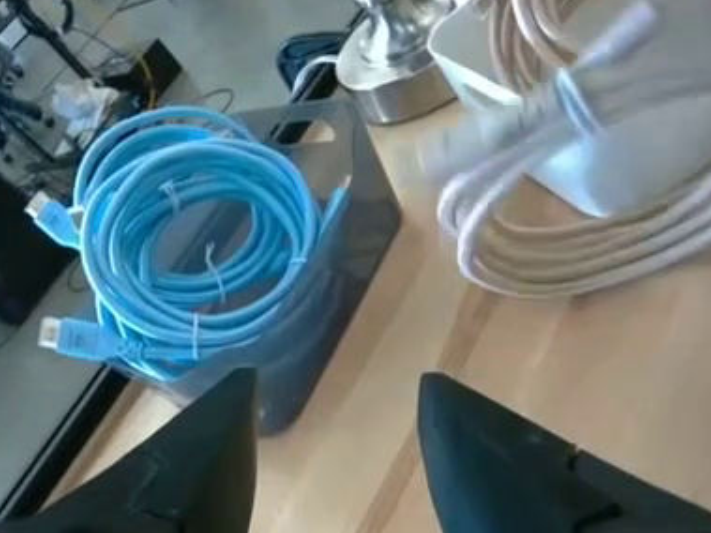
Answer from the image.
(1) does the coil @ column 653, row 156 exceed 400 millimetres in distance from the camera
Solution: No
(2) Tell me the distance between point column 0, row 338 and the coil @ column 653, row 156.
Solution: Roughly 2839 millimetres
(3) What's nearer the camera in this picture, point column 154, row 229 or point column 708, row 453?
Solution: Point column 708, row 453
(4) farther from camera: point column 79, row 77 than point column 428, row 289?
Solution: Yes
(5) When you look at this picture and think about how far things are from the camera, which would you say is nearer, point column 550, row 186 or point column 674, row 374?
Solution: Point column 674, row 374
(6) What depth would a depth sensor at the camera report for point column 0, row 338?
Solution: Roughly 2526 millimetres
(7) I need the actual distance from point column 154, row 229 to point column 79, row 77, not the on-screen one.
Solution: Roughly 3410 millimetres
